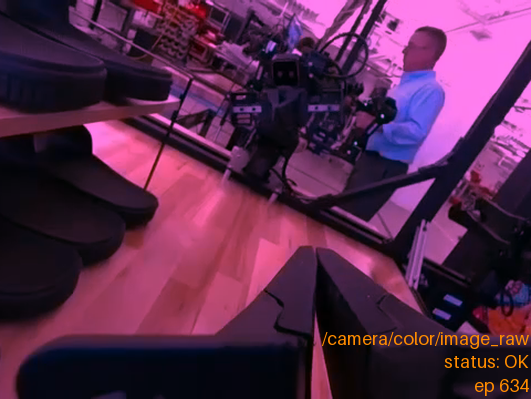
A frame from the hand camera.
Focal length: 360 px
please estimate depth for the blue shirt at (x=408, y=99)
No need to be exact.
Around 191 centimeters

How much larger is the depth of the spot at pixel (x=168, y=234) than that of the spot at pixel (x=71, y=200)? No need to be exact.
Around 7 centimeters

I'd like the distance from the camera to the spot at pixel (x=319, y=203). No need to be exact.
Around 78 centimeters

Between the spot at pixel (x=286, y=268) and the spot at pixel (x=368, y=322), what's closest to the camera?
The spot at pixel (x=368, y=322)

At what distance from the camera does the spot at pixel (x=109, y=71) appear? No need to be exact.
Around 28 centimeters

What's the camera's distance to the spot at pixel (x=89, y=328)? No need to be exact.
Around 28 centimeters

